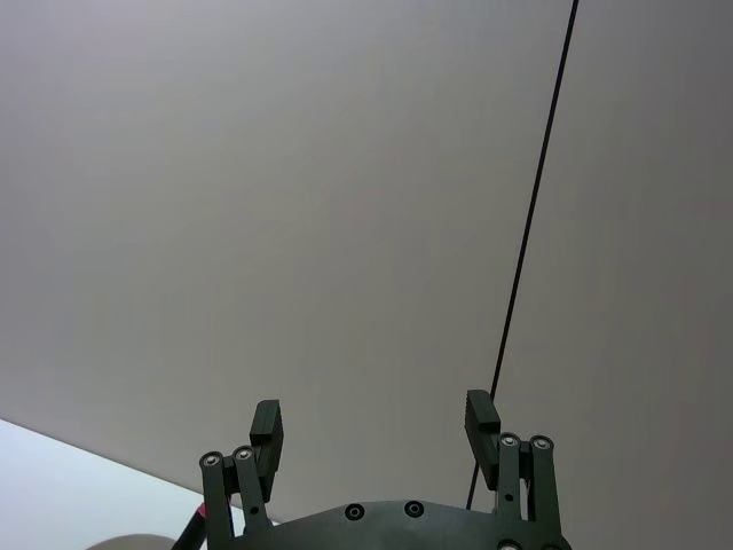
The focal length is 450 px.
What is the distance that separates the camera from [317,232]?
1.487 feet

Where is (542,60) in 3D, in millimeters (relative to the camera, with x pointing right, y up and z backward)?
(147, 178, -371)

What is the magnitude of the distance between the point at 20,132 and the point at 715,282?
2.483 feet

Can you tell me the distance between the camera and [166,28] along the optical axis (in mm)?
478

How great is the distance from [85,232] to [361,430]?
408mm

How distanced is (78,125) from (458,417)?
1.771 ft

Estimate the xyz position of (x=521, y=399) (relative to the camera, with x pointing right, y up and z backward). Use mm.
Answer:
(143, -113, -410)

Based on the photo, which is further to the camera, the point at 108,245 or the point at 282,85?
the point at 108,245

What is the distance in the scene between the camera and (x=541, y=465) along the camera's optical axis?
0.421ft

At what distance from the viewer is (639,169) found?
0.35 metres

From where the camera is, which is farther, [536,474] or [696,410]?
[696,410]

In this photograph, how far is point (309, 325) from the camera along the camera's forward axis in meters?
0.47

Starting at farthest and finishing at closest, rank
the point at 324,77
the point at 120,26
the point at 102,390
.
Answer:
the point at 102,390
the point at 120,26
the point at 324,77

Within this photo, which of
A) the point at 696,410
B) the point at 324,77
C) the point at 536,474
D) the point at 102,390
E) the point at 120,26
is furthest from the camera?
the point at 102,390

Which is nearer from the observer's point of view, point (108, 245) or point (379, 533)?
point (379, 533)

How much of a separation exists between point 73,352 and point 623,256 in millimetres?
637

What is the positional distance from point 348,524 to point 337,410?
0.38 metres

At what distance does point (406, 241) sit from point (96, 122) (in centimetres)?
39.1

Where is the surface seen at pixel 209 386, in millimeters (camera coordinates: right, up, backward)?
(-180, -129, -519)

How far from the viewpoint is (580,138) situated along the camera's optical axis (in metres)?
0.37

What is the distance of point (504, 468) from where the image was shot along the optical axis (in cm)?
13.0

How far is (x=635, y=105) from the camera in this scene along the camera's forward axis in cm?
35.0

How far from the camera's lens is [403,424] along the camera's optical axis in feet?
1.48
